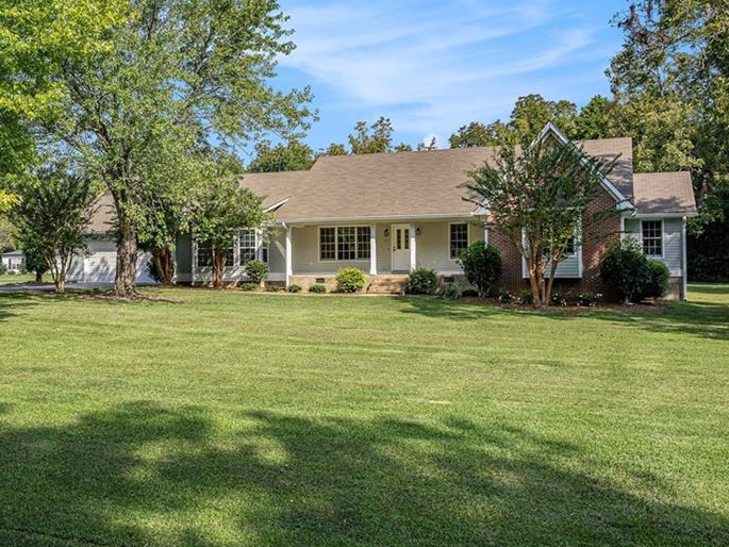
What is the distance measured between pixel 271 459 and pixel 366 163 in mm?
25900

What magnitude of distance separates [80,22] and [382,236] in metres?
16.9

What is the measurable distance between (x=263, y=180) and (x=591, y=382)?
24.7 meters

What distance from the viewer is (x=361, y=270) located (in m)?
27.1

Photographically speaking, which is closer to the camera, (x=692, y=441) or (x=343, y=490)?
(x=343, y=490)

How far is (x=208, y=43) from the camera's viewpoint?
2096cm

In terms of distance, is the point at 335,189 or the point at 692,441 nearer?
the point at 692,441

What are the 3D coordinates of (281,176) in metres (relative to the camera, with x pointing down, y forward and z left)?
(-4.66, 31.92, 3.97)

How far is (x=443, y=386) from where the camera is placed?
844cm

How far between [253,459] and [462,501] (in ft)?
5.34

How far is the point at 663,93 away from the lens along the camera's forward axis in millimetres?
18320

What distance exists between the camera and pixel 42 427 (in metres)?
5.87

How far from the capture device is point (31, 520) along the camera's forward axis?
12.9ft

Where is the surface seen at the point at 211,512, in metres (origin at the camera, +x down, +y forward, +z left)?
(1.47, 4.16, 0.95)

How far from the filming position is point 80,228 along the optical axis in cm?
2356

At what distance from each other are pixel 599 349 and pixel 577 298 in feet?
33.9

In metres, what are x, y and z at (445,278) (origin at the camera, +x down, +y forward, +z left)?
(0.16, 25.91, -3.01)

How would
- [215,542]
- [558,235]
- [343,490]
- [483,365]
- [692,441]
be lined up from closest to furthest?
1. [215,542]
2. [343,490]
3. [692,441]
4. [483,365]
5. [558,235]

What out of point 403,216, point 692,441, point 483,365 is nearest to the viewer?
point 692,441

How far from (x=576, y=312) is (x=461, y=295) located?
515 cm

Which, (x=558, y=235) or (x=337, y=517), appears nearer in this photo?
(x=337, y=517)

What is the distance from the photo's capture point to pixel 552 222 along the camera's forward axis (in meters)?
19.3

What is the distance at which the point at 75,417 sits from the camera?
623 cm
